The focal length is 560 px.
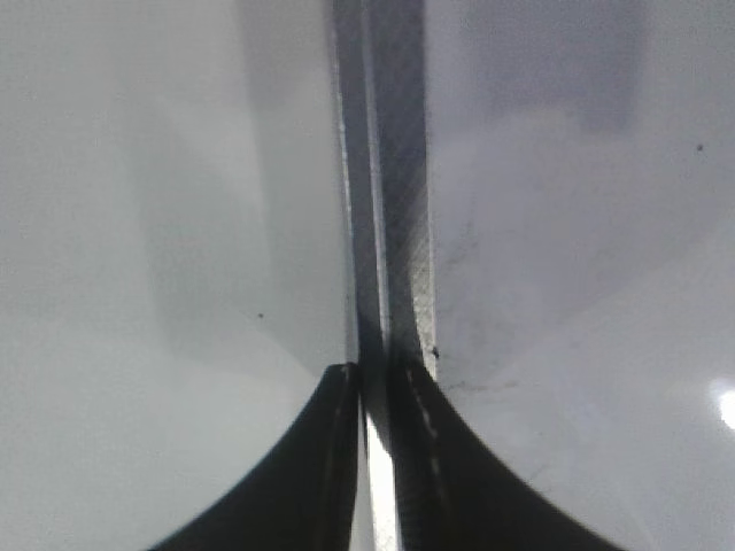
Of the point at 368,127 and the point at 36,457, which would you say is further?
the point at 36,457

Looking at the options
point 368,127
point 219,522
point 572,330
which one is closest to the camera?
point 219,522

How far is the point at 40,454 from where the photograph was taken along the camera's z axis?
0.132 m

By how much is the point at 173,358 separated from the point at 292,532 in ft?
0.242

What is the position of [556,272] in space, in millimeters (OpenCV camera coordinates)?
(40, 3, 121)

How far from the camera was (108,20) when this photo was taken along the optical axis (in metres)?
0.104

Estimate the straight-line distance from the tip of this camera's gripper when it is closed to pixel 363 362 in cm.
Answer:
1.3

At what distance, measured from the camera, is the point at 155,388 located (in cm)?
12.9

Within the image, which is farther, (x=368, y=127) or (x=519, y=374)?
(x=519, y=374)

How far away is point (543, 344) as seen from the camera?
12.4cm

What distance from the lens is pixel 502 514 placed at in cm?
6.7

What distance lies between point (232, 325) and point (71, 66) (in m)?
0.060

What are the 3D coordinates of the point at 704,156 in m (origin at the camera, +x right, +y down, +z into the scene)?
(0.070, -0.021, 0.118)

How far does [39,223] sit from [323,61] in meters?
0.066

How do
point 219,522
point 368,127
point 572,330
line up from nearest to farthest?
1. point 219,522
2. point 368,127
3. point 572,330

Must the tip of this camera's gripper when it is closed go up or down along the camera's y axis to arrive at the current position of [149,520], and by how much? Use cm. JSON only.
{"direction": "down", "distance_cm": 3.0}

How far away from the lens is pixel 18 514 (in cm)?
13.6

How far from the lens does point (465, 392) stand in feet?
0.408

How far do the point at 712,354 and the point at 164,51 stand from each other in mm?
136

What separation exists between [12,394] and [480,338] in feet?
0.341

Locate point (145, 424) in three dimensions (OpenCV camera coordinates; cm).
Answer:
(-5.2, 3.9, 13.2)

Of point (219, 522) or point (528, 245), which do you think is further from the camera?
point (528, 245)

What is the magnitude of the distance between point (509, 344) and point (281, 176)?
2.37 inches

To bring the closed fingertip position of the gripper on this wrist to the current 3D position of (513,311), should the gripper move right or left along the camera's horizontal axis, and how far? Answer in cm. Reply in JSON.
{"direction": "right", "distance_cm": 2.9}

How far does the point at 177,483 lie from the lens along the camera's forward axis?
0.138 metres

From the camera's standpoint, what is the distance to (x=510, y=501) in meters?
0.070

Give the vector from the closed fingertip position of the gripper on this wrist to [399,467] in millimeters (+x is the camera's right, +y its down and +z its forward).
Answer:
(3, 5, -11)
